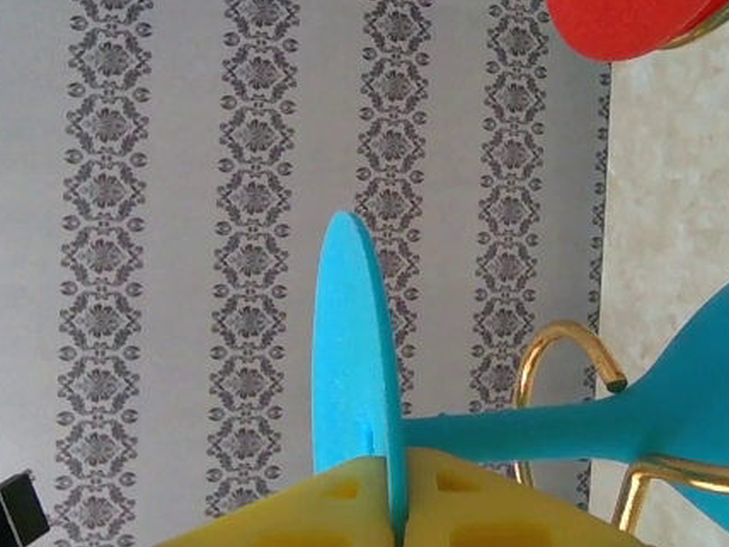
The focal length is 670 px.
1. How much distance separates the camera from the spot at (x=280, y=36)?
about 63.8 cm
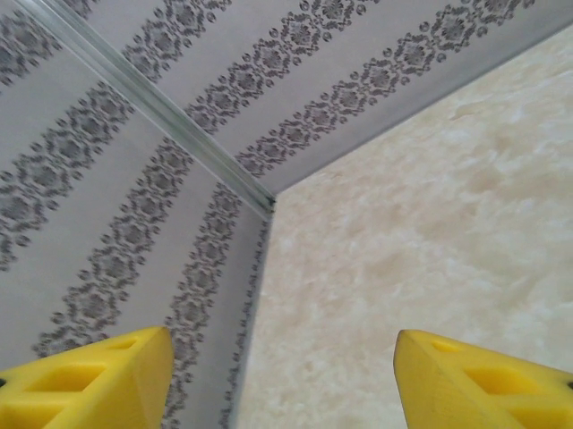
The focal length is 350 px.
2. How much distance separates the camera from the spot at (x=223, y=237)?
about 66.0 cm
